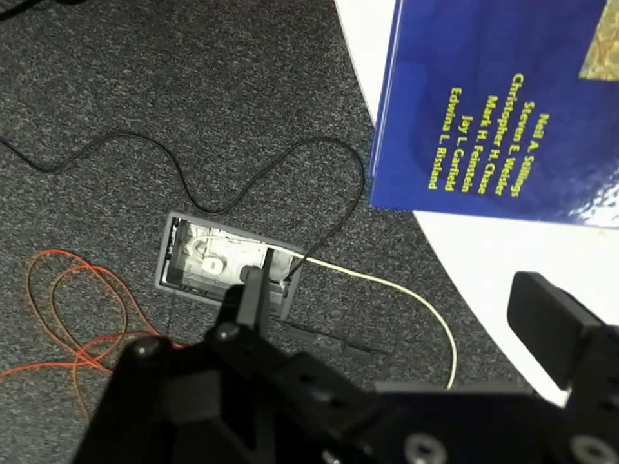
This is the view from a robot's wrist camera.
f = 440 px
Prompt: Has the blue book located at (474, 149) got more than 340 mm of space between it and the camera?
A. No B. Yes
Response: A. No

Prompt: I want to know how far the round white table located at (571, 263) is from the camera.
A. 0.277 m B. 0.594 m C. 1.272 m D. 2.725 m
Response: A. 0.277 m

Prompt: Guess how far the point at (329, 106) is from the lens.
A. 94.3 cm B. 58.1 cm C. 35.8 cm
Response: A. 94.3 cm

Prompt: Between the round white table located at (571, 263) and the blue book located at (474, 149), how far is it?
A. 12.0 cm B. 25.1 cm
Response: A. 12.0 cm

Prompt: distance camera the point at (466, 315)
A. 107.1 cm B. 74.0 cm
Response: A. 107.1 cm

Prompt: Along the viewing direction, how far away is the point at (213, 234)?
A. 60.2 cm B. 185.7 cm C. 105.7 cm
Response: C. 105.7 cm

